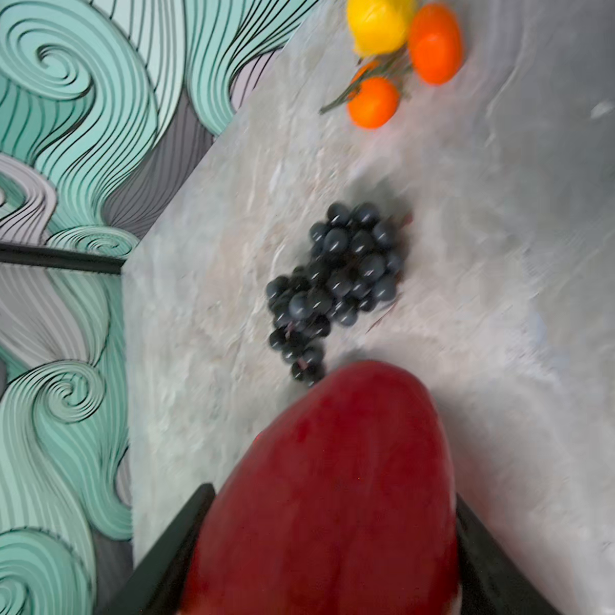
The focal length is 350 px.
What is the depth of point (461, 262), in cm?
23.3
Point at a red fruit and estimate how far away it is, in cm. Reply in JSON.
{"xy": [337, 506], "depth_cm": 6.6}
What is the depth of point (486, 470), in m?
0.21
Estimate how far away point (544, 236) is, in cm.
20.0
